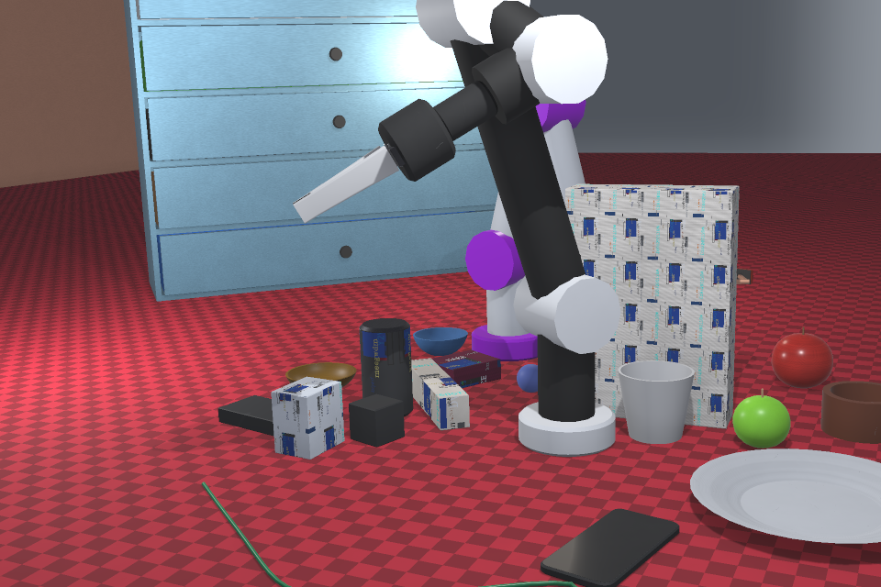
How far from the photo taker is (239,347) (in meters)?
1.710

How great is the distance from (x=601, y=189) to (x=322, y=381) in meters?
0.413

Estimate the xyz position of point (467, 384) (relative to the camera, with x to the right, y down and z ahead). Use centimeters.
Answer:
(3.9, 13.0, 144.5)

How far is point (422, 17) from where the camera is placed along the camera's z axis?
1.090 meters

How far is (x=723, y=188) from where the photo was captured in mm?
1208

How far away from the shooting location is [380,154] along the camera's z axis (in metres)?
1.005

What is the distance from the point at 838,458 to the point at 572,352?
30.6 centimetres

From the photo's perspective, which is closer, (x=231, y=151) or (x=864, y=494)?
(x=864, y=494)

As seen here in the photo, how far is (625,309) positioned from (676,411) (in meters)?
0.147

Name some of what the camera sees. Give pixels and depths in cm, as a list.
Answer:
- bowl (440,340): 158.4 cm
- ball (528,378): 139.1 cm

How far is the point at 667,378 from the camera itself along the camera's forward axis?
1.248 meters

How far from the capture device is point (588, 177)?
4407 mm

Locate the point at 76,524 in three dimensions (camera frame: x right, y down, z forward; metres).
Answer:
(-0.369, 0.234, 1.028)

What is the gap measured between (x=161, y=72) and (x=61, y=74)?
3.445m

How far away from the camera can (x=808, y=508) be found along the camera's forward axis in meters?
1.000

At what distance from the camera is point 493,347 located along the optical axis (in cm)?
156.9

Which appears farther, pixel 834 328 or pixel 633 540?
pixel 834 328
